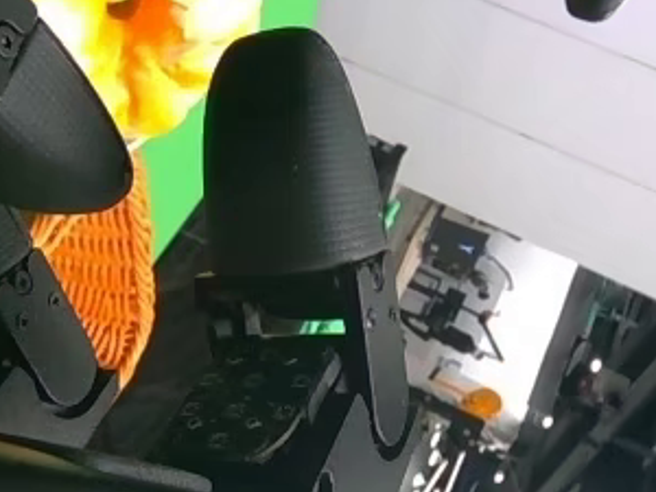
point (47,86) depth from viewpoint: 3.7 inches
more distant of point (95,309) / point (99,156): point (95,309)
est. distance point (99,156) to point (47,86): 0.5 inches
